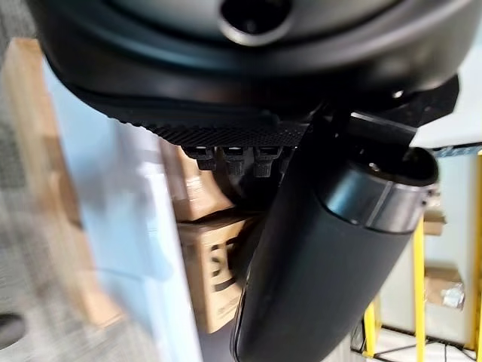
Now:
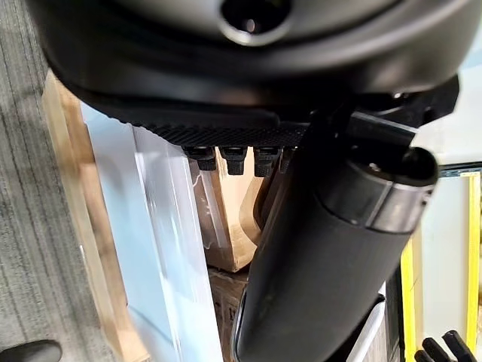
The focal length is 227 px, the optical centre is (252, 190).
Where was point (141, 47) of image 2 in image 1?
on the gripper
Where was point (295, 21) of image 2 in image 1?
on the gripper
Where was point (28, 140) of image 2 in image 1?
out of view
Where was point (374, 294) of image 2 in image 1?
on the gripper
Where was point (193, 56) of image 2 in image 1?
on the gripper
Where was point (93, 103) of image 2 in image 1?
on the gripper
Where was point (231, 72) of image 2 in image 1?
on the gripper
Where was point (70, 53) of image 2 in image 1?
on the gripper
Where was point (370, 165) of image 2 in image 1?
on the gripper
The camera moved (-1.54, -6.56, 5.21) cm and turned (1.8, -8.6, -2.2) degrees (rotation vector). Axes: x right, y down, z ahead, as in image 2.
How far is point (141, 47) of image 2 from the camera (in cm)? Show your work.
Match in image 1: it moves with the camera, so can't triangulate
Depth ≈ 4.7 cm
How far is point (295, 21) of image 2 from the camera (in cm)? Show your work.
Match in image 1: it moves with the camera, so can't triangulate
Depth ≈ 4.3 cm
